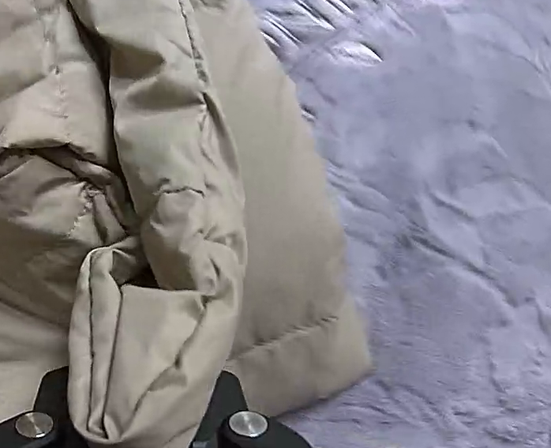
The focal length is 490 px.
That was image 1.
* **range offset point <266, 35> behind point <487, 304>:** 40 mm
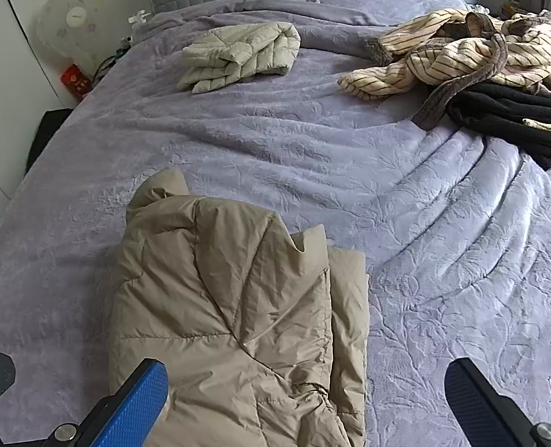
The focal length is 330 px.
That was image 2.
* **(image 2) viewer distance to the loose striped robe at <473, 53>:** 373 mm
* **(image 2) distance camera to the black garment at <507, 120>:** 383 mm
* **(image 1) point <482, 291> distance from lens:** 188 mm
